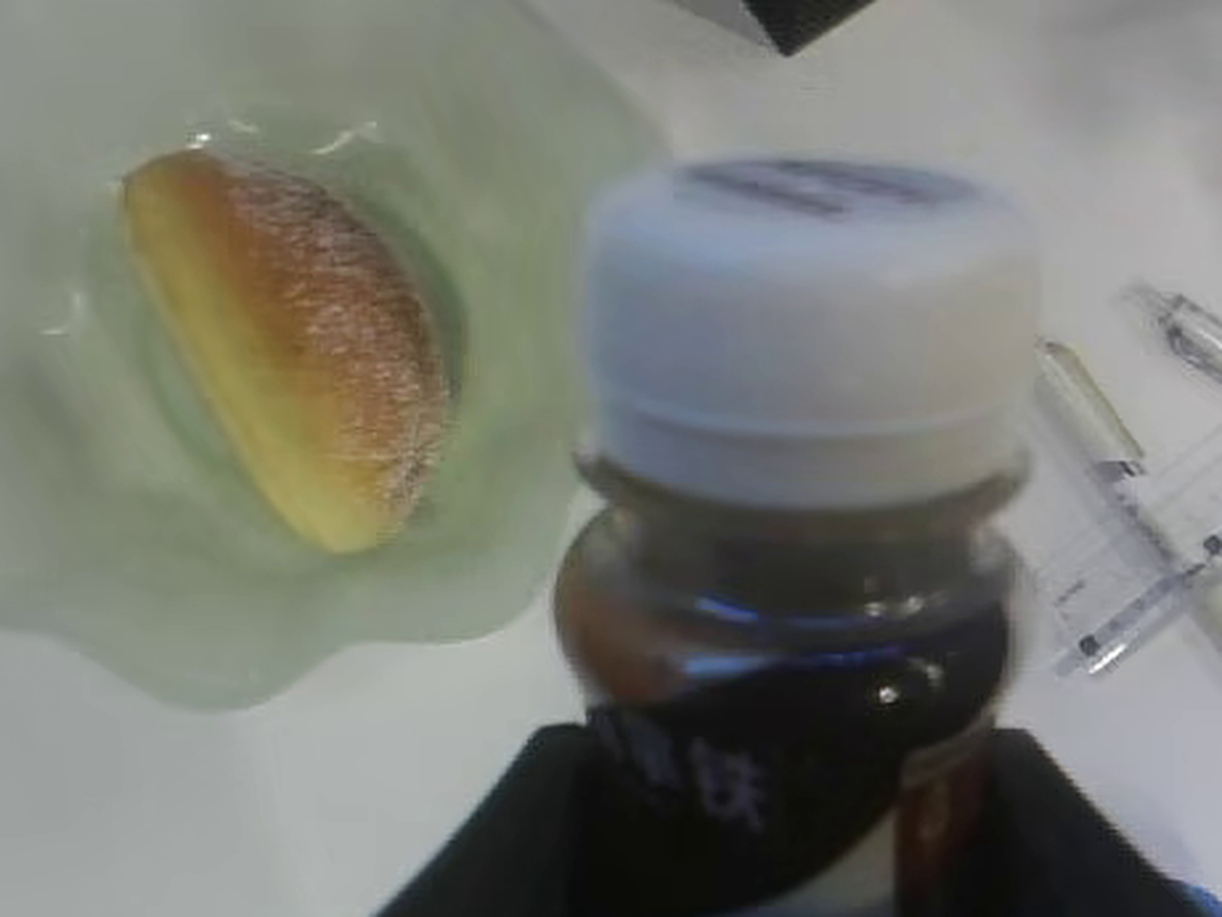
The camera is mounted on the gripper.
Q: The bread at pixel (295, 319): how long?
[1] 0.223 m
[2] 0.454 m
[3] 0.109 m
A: 3
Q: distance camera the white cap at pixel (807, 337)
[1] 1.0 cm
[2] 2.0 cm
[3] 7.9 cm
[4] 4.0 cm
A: 3
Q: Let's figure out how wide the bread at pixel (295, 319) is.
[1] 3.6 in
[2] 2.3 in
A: 2
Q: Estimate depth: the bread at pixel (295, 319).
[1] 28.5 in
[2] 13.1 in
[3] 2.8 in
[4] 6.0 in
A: 2
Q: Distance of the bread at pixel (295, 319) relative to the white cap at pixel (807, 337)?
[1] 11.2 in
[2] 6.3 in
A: 1
